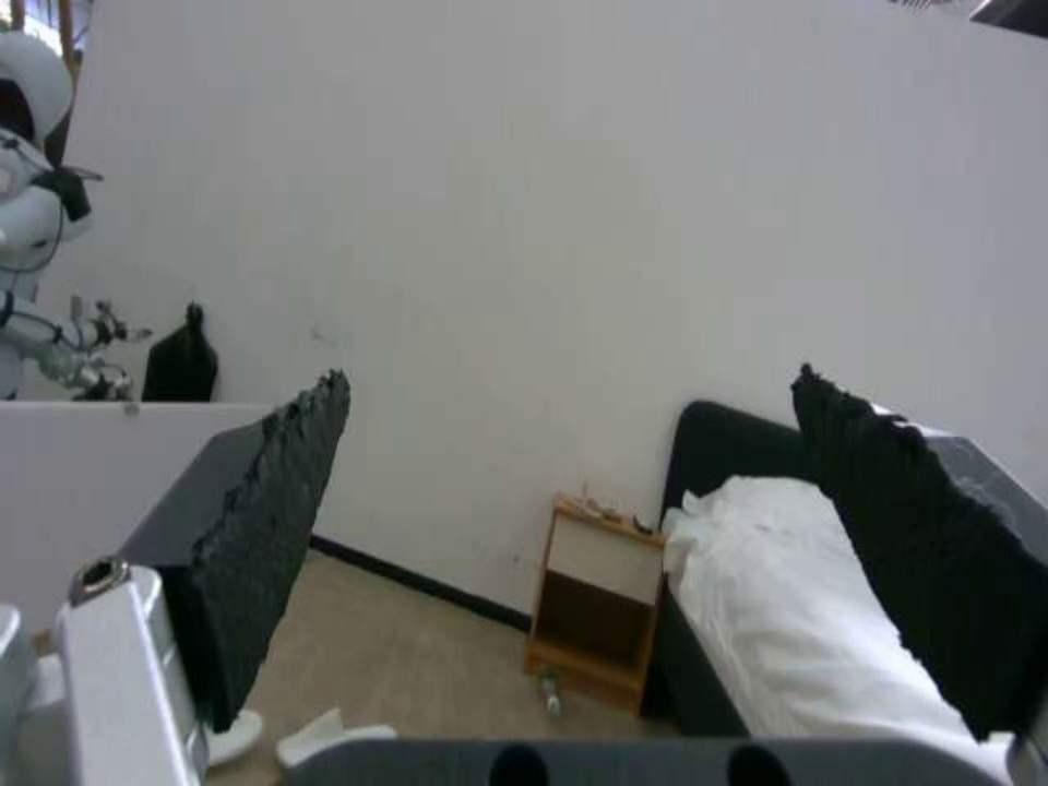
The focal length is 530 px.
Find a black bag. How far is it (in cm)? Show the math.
Pixel: (183, 361)
Opposite edges: (150, 349), (216, 359)
Size in the image = sqrt((216 - 150)^2 + (359 - 349)^2) = 67 px
True size ≈ 27.2 cm
Depth = focal length * true size / size in the image = 530 * 27.2 / 67 = 215.2 cm
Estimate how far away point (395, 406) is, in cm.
216.9
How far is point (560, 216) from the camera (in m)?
2.09
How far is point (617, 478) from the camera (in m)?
2.10
